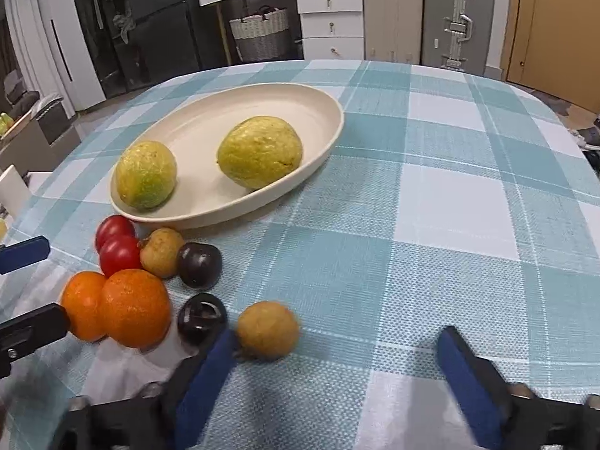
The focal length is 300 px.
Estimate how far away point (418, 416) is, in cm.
11.2
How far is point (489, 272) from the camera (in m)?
0.154
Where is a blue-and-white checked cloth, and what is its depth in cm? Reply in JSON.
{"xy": [454, 202], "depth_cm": 18.9}
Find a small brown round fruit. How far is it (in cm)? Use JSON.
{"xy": [267, 328], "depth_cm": 11.8}
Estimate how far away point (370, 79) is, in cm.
33.9
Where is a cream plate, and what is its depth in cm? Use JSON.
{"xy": [206, 198], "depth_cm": 20.1}
